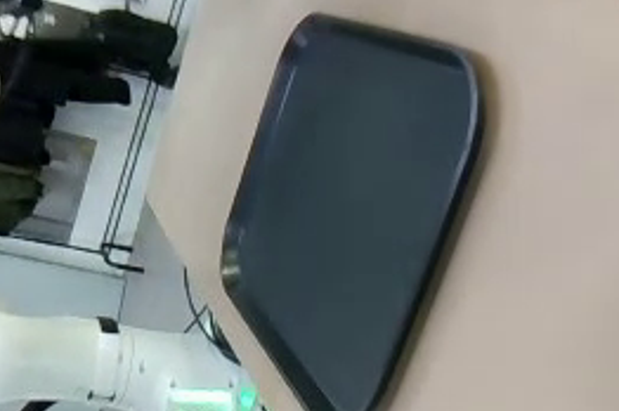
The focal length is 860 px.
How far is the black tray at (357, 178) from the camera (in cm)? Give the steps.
Real size: about 26.4 cm
Edge pixels: (289, 384), (403, 36)
Apparent size = sqrt((403 - 289)^2 + (384 - 36)^2) = 366 px
Distance from the camera = focal length * real size / apparent size = 860 * 26.4 / 366 = 62.0 cm
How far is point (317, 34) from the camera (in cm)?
71.8
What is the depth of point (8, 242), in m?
4.45
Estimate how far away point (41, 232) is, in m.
4.48
